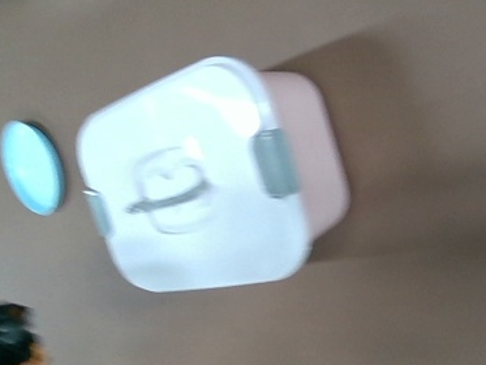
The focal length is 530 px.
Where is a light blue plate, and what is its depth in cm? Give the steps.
Pixel: (27, 152)
Endpoints: (10, 122), (55, 211)
Span in pixels = √((55 − 10)² + (211 − 122)²) = 100 px
Physical span ≈ 19.0 cm
Depth = focal length × physical span / span in pixels = 530 × 19.0 / 100 = 100.7 cm
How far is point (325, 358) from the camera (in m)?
0.764
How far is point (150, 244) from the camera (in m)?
0.663
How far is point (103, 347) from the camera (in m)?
1.126
